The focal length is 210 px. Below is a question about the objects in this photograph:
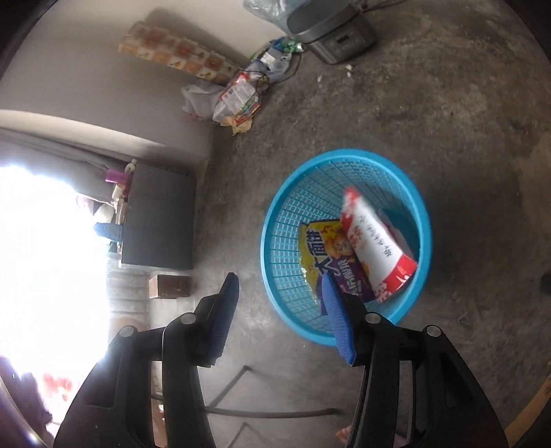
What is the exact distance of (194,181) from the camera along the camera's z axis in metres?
1.215

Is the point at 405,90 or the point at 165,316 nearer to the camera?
the point at 405,90

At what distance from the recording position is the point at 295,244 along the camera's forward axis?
38.7 centimetres

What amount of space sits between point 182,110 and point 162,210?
0.614 meters

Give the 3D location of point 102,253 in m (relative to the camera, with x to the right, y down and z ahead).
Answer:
(-1.960, 0.288, 1.660)

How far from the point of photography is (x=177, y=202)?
1101 mm

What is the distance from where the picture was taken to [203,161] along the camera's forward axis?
1.193m

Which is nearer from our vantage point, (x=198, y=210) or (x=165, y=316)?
(x=198, y=210)

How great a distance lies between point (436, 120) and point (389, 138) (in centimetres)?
13.2

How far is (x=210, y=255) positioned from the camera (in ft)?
3.087

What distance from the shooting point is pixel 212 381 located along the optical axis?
81.5 cm

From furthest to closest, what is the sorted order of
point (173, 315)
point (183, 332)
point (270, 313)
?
point (173, 315), point (270, 313), point (183, 332)

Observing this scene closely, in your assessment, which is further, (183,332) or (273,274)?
(273,274)

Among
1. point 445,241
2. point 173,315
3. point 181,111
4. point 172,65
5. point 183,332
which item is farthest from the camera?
point 173,315

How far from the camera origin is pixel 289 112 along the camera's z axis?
71.2 cm

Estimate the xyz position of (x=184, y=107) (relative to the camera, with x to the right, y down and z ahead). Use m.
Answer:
(-0.582, -0.705, 1.011)

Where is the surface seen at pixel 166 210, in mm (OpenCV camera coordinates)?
(-641, -91, 1045)

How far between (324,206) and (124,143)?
1.220 metres

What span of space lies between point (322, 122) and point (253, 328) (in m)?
0.709

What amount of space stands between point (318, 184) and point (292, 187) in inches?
1.80

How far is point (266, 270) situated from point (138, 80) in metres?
1.345

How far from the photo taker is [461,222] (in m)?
0.301

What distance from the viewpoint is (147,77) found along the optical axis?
2.780ft
